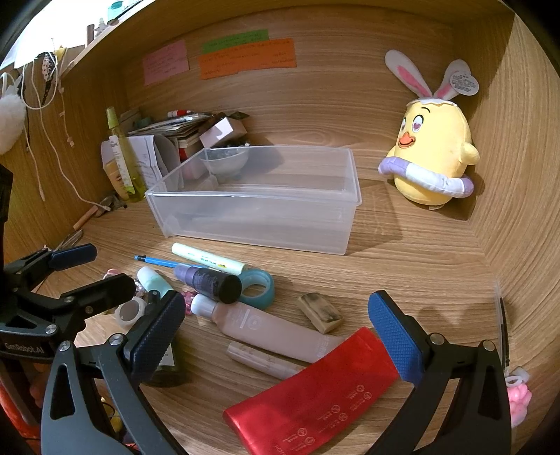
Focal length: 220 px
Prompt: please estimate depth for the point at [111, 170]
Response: ~36.0 cm

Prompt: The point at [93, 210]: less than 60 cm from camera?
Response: yes

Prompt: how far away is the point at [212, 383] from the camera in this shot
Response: ~14.0 cm

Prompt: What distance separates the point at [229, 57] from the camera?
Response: ~32.9 cm

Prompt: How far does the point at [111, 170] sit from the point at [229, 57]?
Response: ~34.8 cm

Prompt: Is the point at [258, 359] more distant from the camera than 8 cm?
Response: yes

